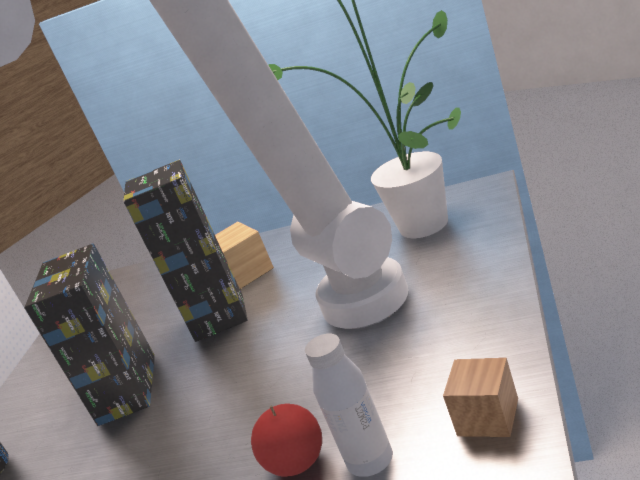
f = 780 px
What's the z-distance of the spot at pixel x=544, y=149 from the camera? Tell me briefly.
I'd estimate 120.3in.

What's the depth to the box at x=92, y=334? Tell me briefly.
32.7in from the camera.

how far is the spot at pixel x=544, y=149 from the cube at x=244, y=253 in real life
Tell me briefly.
~89.6in

How much farther into the scene does the spot at pixel x=42, y=360 lie than the spot at pixel x=307, y=441? Tell me briefly.
About 15.3in.

Range to the cube at x=244, y=253? Tell me briefly.
About 40.9in from the camera.

Can you tell how far the spot at pixel x=532, y=137 is from the camera? Tell me briefly.
Depth: 125.6in.

What's the depth to the spot at pixel x=159, y=262? Tell me briefly.
I'd say 36.1in.

how about the spot at pixel x=372, y=386, is it farther than 13in from the camera
Write 1 for yes and 0 for no.
1

